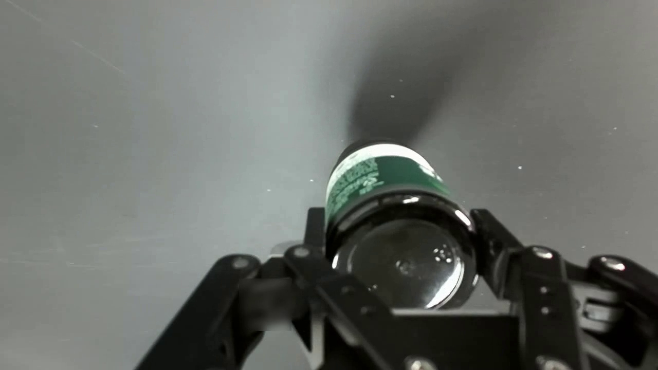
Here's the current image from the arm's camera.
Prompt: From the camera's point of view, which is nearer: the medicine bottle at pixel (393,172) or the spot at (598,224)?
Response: The medicine bottle at pixel (393,172)

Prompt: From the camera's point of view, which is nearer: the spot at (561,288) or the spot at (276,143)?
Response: The spot at (561,288)

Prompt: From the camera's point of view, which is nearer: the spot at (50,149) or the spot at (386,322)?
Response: The spot at (386,322)

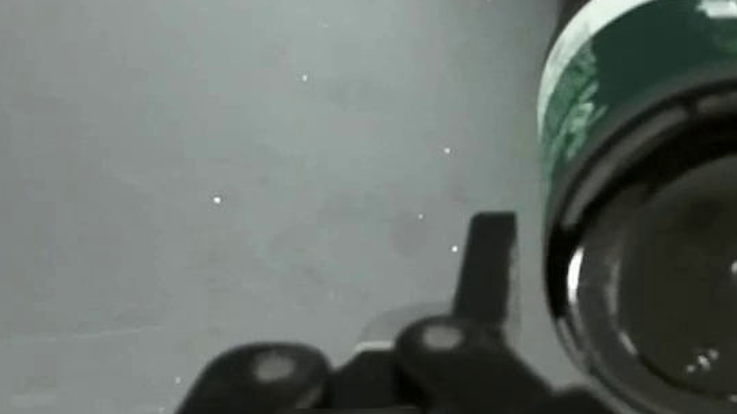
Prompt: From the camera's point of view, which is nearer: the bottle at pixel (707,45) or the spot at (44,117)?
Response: The bottle at pixel (707,45)

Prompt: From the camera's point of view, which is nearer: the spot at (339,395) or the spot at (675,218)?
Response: The spot at (339,395)

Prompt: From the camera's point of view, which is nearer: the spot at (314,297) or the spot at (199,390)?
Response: The spot at (199,390)

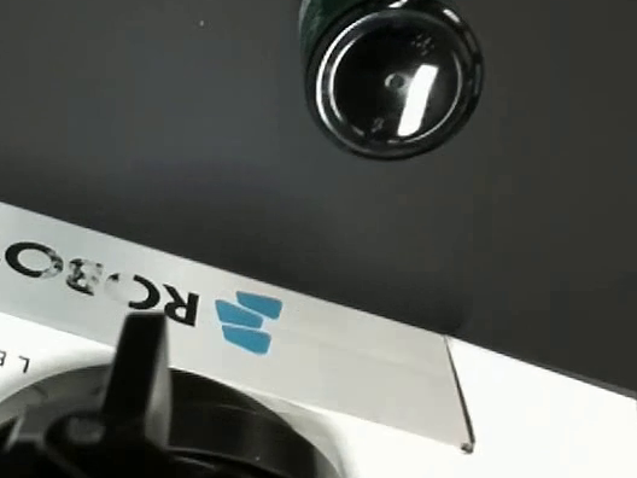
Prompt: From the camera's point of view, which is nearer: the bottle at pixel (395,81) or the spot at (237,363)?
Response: The bottle at pixel (395,81)

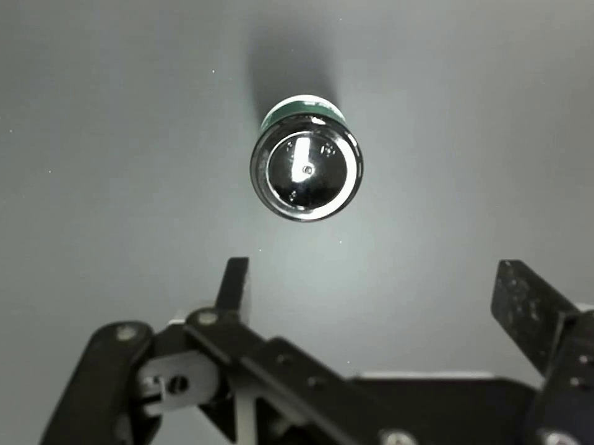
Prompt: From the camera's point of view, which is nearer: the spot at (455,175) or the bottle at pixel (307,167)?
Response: The bottle at pixel (307,167)

